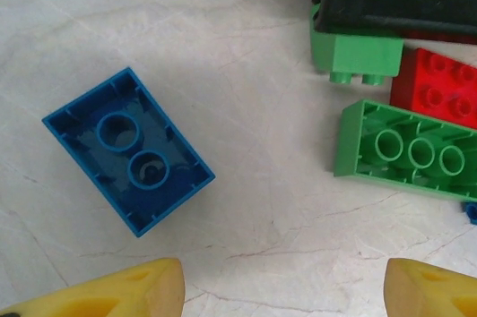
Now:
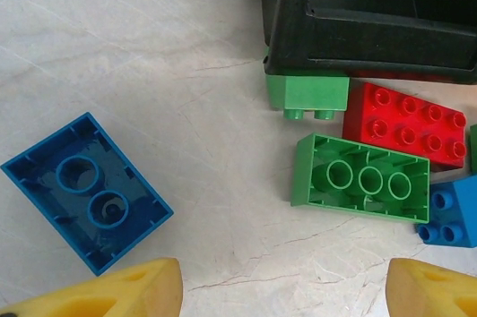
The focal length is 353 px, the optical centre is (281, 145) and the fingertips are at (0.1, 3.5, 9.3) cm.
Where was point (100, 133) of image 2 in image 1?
[141, 90]
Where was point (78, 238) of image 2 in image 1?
[118, 198]
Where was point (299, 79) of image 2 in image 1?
[350, 39]
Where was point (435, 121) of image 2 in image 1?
out of view
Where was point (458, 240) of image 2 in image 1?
out of view
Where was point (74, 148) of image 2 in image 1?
[114, 105]
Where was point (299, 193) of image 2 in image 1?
[343, 164]
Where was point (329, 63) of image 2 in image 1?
[384, 21]
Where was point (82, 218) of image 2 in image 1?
[121, 178]
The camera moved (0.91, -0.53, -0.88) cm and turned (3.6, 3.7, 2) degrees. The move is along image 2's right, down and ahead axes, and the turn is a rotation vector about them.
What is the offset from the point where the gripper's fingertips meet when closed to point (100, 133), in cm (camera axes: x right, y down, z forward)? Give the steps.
Match in image 1: (141, 90)
Lens distortion: small
Corrected for the turn = (141, 90) rotated by (-3.6, -3.7, -2) degrees = (114, 117)
Shift in y = 117 - 133 = -16 px
Pixels from centre = 117 - 145 = -28 px
Depth = (focal length * move down - pixels from centre * move ahead) / shift = (353 * (-0.53) - (-28) * (-0.88)) / (-16) = (-187.09 - 24.64) / (-16) = -211.73 / (-16) = 13.2 cm
Right of the camera = (x - centre x) * depth / focal length = (100 - 281) * 13.2 / 353 = -6.8 cm
Down from the camera = (y - centre y) * depth / focal length = (133 - 145) * 13.2 / 353 = -0.4 cm
From the fingertips = (right, down, depth) - fingertips = (-6.8, -0.4, 13.2) - (0.1, 3.5, 9.3) = (-6.9, -3.9, 3.9) cm
Between the fingers? no
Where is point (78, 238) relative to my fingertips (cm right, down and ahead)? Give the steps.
Match in image 1: (118, 198)
Lens distortion: small
Corrected for the turn = (118, 198) rotated by (-3.6, -3.7, -2) degrees = (90, 229)
Shift in x = 90 - 78 = 12 px
Pixels from centre = 90 - 281 = -191 px
Depth = (focal length * move right - pixels from centre * move ahead) / shift = (353 * 0.91 - (-191) * (-0.88)) / 12 = (321.23 - 168.08) / 12 = 153.15 / 12 = 12.8 cm
Right of the camera = (x - centre x) * depth / focal length = (78 - 281) * 12.8 / 353 = -7.4 cm
Down from the camera = (y - centre y) * depth / focal length = (238 - 145) * 12.8 / 353 = 3.4 cm
From the fingertips = (right, down, depth) - fingertips = (-7.4, 3.4, 12.8) - (0.1, 3.5, 9.3) = (-7.5, -0.1, 3.5) cm
Between the fingers? no
